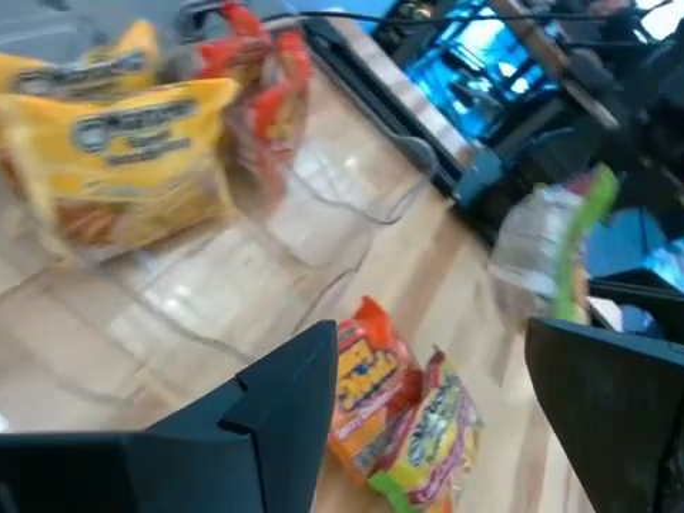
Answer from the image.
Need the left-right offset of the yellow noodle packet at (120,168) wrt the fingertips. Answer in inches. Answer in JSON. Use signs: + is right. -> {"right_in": -7.3}
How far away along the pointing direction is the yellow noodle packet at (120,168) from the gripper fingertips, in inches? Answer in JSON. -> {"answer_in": 8.0}
